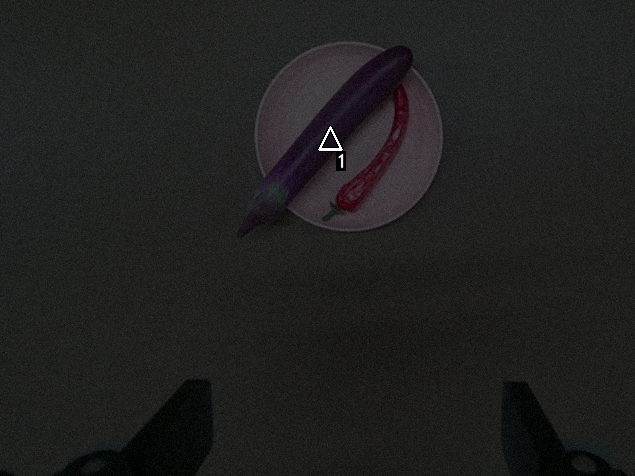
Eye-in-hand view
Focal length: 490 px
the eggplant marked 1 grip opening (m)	0.036
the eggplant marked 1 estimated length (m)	0.246
